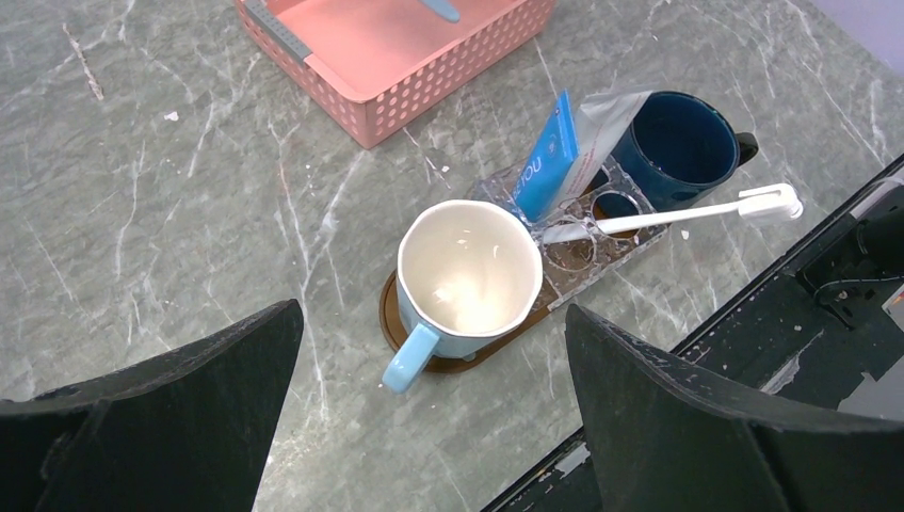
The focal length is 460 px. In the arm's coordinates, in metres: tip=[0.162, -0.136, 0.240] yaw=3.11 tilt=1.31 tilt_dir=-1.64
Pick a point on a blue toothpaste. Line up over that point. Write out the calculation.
Blue toothpaste: at (553, 155)
Spot straight below the gripper: (409, 372)
Gap right in the picture ≈ 0.076 m
Gap up in the picture ≈ 0.121 m
Picture right, in the arm's axes = (cos(yaw), sin(yaw)) = (cos(3.11), sin(3.11)) = (-1.000, 0.032)
Picture up, in the arm's axes = (-sin(yaw), cos(yaw)) = (-0.032, -1.000)
Move = gap right · picture right + gap up · picture up = 0.076 · (-1.000, 0.032) + 0.121 · (-0.032, -1.000) = (-0.080, -0.119) m
New position = tip + move = (0.162, -0.136) + (-0.080, -0.119) = (0.082, -0.255) m
Distance to move = √((-0.080)² + (-0.119)²) = 0.143 m
Lined up already (within 0.02 m)? 0.143 ≥ 0.02, so no
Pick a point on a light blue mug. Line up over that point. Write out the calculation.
Light blue mug: at (469, 271)
Spot straight below the gripper: (409, 372)
Gap right in the picture ≈ 0.036 m
Gap up in the picture ≈ 0.069 m
Picture right, in the arm's axes = (cos(yaw), sin(yaw)) = (cos(3.11), sin(3.11)) = (-1.000, 0.032)
Picture up, in the arm's axes = (-sin(yaw), cos(yaw)) = (-0.032, -1.000)
Move = gap right · picture right + gap up · picture up = 0.036 · (-1.000, 0.032) + 0.069 · (-0.032, -1.000) = (-0.038, -0.068) m
New position = tip + move = (0.162, -0.136) + (-0.038, -0.068) = (0.124, -0.204) m
Distance to move = √((-0.038)² + (-0.068)²) = 0.078 m
Lined up already (within 0.02 m)? 0.078 ≥ 0.02, so no
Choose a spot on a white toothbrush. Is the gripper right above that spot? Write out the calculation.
White toothbrush: at (770, 205)
Spot straight below the gripper: (409, 372)
Gap right in the picture ≈ 0.195 m
Gap up in the picture ≈ 0.090 m
Picture right, in the arm's axes = (cos(yaw), sin(yaw)) = (cos(3.11), sin(3.11)) = (-1.000, 0.032)
Picture up, in the arm's axes = (-sin(yaw), cos(yaw)) = (-0.032, -1.000)
Move = gap right · picture right + gap up · picture up = 0.195 · (-1.000, 0.032) + 0.090 · (-0.032, -1.000) = (-0.198, -0.084) m
New position = tip + move = (0.162, -0.136) + (-0.198, -0.084) = (-0.036, -0.220) m
Distance to move = √((-0.198)² + (-0.084)²) = 0.215 m
Lined up (within 0.02 m)? 0.215 ≥ 0.02, so no
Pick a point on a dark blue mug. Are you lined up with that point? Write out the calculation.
Dark blue mug: at (679, 152)
Spot straight below the gripper: (409, 372)
Gap right in the picture ≈ 0.230 m
Gap up in the picture ≈ 0.207 m
Picture right, in the arm's axes = (cos(yaw), sin(yaw)) = (cos(3.11), sin(3.11)) = (-1.000, 0.032)
Picture up, in the arm's axes = (-sin(yaw), cos(yaw)) = (-0.032, -1.000)
Move = gap right · picture right + gap up · picture up = 0.230 · (-1.000, 0.032) + 0.207 · (-0.032, -1.000) = (-0.237, -0.200) m
New position = tip + move = (0.162, -0.136) + (-0.237, -0.200) = (-0.075, -0.336) m
Distance to move = √((-0.237)² + (-0.200)²) = 0.310 m
Lined up (within 0.02 m)? 0.310 ≥ 0.02, so no
